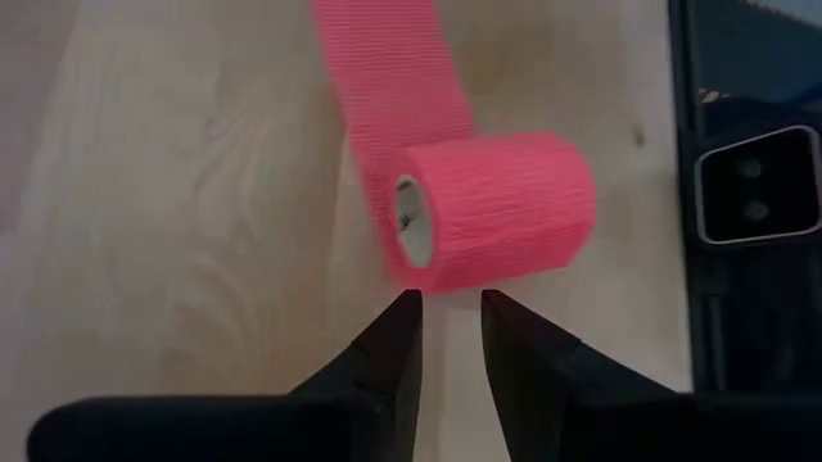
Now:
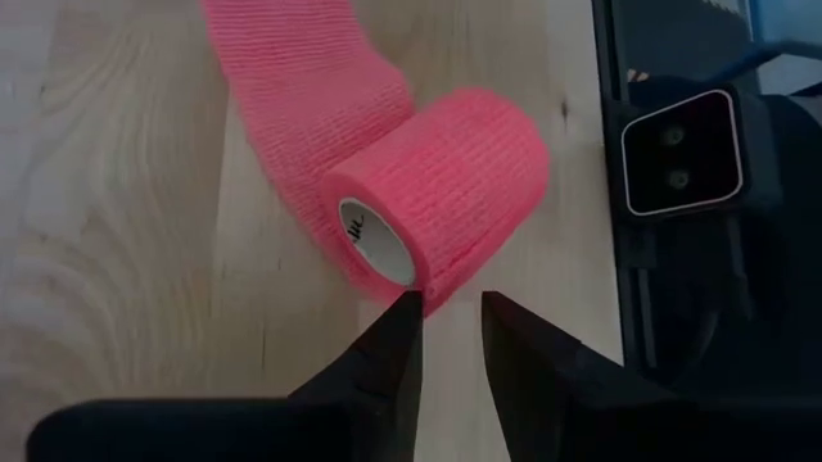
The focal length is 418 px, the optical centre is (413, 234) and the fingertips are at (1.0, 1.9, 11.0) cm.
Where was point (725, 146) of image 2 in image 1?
[805, 182]
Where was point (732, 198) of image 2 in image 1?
[813, 232]
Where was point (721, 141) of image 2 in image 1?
[801, 177]
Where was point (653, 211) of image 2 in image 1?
[728, 240]
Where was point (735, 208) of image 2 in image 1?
[815, 243]
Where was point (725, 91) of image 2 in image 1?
[809, 127]
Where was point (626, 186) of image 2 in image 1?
[700, 214]
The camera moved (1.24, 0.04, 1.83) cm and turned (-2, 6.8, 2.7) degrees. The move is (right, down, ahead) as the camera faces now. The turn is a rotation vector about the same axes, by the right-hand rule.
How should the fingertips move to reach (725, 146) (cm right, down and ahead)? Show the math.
Same point in image 1: (805, 182)
Lens distortion: small, but there's too little parallax to triangulate reliably
Estimated depth: about 14.7 cm
Right of the camera = (x - centre x) * depth / focal length = (725 - 413) * 14.7 / 418 = 11.0 cm
Down from the camera = (y - centre y) * depth / focal length = (146 - 234) * 14.7 / 418 = -3.1 cm
From the fingertips = (right, down, depth) - fingertips = (11.0, -3.1, 14.7) - (1.0, 1.9, 11.0) = (10.0, -5.0, 3.7) cm
Between the fingers? no
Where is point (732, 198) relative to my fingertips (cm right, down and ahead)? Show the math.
Same point in image 1: (813, 232)
Lens distortion: small
With the camera's turn undone = (813, 232) rotated by (2, -6.8, -2.7) degrees = (727, 202)
Shift in x = 727 - 732 = -5 px, too small to triangulate
Estimated depth: about 14.4 cm
Right of the camera: about 11.2 cm
Down from the camera: about -1.3 cm
From the fingertips = (right, down, depth) - fingertips = (11.2, -1.3, 14.4) - (1.0, 1.9, 11.0) = (10.2, -3.2, 3.4) cm
Between the fingers? no
